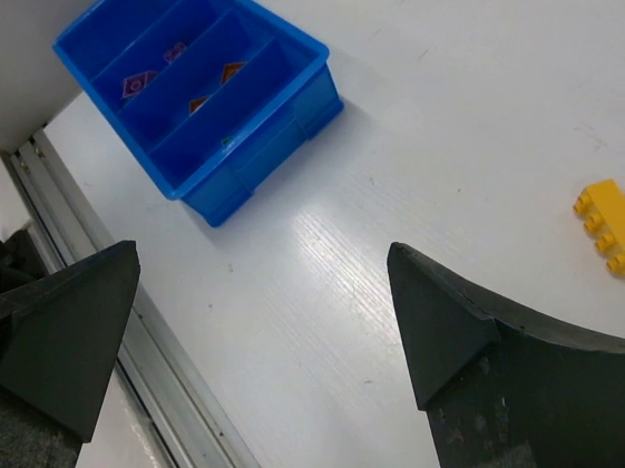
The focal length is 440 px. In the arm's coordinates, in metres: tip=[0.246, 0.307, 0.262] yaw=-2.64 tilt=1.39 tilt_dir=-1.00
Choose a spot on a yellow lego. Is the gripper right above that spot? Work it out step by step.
Yellow lego: pixel (598, 205)
Where the gripper would land: (381, 359)
Error right in the picture ~ 0.170 m
Error up in the picture ~ 0.092 m
Picture right, in the arm's axes = (cos(yaw), sin(yaw)) = (cos(-2.64), sin(-2.64)) = (-0.877, -0.481)
Picture up, in the arm's axes = (-sin(yaw), cos(yaw)) = (0.481, -0.877)
Move = error right * picture right + error up * picture up = 0.170 * (-0.877, -0.481) + 0.092 * (0.481, -0.877) = (-0.105, -0.162) m
New position = tip + move = (0.246, 0.307) + (-0.105, -0.162) = (0.141, 0.145) m
Distance to move = sqrt((-0.105)**2 + (-0.162)**2) = 0.193 m
Lined up (within 0.02 m)? 0.193 >= 0.02, so no
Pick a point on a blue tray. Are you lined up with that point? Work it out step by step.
Blue tray: pixel (205, 142)
Where the gripper would land: (381, 359)
Error right in the picture ~ -0.163 m
Error up in the picture ~ 0.229 m
Picture right, in the arm's axes = (cos(yaw), sin(yaw)) = (cos(-2.64), sin(-2.64)) = (-0.877, -0.481)
Picture up, in the arm's axes = (-sin(yaw), cos(yaw)) = (0.481, -0.877)
Move = error right * picture right + error up * picture up = -0.163 * (-0.877, -0.481) + 0.229 * (0.481, -0.877) = (0.253, -0.122) m
New position = tip + move = (0.246, 0.307) + (0.253, -0.122) = (0.499, 0.185) m
Distance to move = sqrt(0.253**2 + (-0.122)**2) = 0.281 m
Lined up (within 0.02 m)? 0.281 >= 0.02, so no
